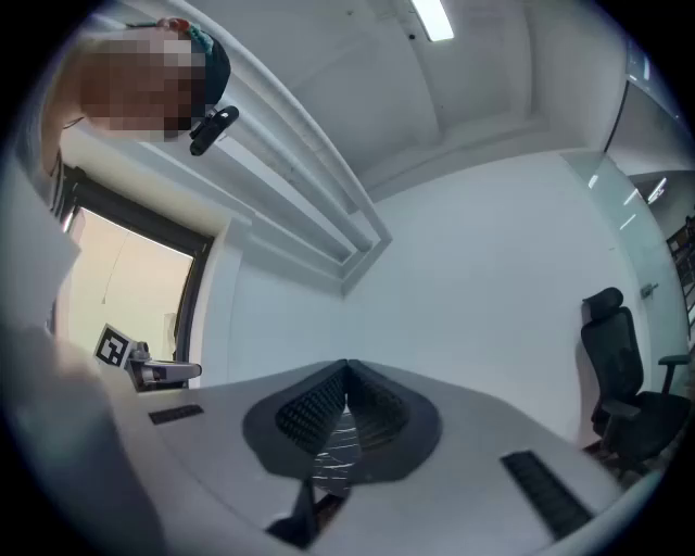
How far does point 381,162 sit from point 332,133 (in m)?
0.747

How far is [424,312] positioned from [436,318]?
0.092 m

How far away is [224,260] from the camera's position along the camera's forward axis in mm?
618

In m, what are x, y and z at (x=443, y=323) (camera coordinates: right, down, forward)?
(0.620, 0.298, 0.961)

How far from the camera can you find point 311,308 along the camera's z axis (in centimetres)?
107.9

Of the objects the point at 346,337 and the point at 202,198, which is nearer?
the point at 202,198

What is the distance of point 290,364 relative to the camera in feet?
2.677

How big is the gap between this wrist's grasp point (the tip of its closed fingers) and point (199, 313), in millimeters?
782

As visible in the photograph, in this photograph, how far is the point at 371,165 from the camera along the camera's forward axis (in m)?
2.013

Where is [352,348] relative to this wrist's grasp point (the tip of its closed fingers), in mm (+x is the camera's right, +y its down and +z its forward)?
(39, 514, 1148)

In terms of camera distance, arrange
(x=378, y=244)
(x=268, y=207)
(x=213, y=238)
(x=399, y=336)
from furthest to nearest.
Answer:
1. (x=378, y=244)
2. (x=399, y=336)
3. (x=268, y=207)
4. (x=213, y=238)

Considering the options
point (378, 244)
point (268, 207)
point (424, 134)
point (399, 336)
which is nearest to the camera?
point (268, 207)

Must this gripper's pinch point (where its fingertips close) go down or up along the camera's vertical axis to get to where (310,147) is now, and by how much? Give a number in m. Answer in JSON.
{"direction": "up", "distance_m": 0.669}

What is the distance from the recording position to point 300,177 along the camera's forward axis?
786 mm

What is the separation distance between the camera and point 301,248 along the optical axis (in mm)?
1158

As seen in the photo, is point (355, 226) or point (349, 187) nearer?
point (349, 187)

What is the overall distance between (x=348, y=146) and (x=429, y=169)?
3.425ft

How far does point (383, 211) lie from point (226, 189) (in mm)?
1294

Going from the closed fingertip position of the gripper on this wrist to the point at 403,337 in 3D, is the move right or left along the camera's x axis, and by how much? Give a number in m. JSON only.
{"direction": "right", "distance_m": 0.392}

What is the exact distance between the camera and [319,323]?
1.109 metres

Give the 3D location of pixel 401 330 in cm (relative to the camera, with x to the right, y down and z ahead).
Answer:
(37.4, 37.8, 110.0)

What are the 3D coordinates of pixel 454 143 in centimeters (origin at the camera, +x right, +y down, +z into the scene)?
(126.3, -159.1, 142.5)

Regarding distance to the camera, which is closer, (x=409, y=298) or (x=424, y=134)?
(x=409, y=298)

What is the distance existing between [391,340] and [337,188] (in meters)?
1.728

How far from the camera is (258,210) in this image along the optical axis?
2.969 ft

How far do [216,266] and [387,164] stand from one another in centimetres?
219.9

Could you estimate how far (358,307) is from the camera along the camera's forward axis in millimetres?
1339
